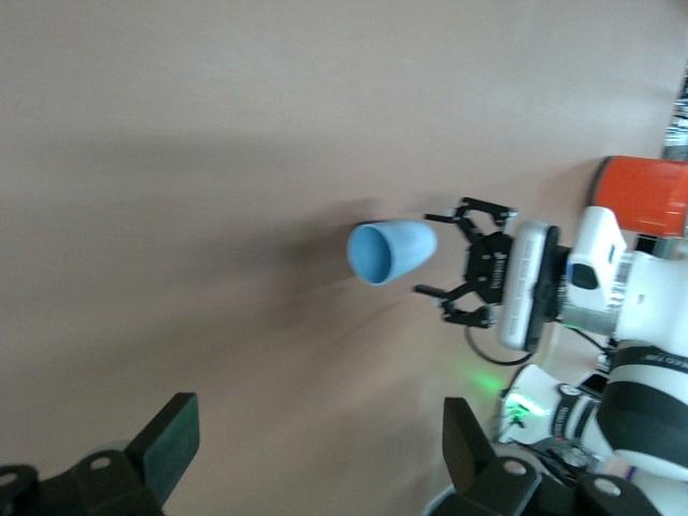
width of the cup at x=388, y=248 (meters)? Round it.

approximately 0.08 meters

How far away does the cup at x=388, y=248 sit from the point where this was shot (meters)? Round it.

approximately 0.53 meters

